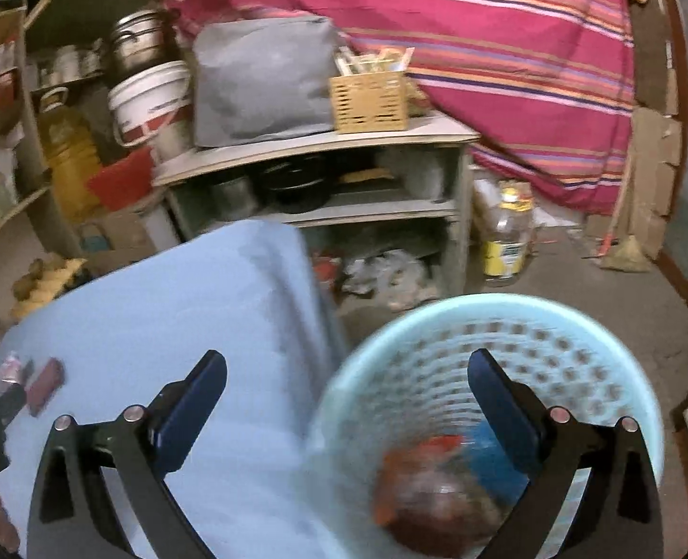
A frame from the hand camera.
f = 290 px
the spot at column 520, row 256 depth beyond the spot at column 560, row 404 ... 65cm
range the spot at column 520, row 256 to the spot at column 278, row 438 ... 96cm
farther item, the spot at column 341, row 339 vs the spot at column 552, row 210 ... the spot at column 552, row 210
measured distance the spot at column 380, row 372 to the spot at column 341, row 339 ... 16cm
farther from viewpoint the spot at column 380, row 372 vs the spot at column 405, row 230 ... the spot at column 405, row 230
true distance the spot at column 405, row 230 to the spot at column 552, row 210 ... 76cm
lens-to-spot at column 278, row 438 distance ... 17cm
